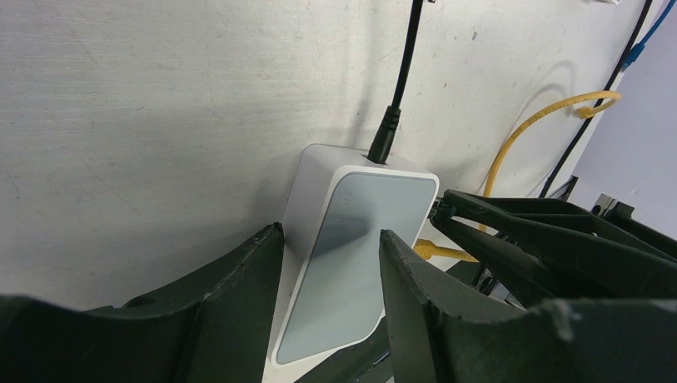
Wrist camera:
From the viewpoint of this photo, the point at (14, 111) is 0.078 metres away.
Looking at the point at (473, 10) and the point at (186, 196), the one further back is the point at (473, 10).
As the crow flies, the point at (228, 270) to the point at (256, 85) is 0.059 metres.
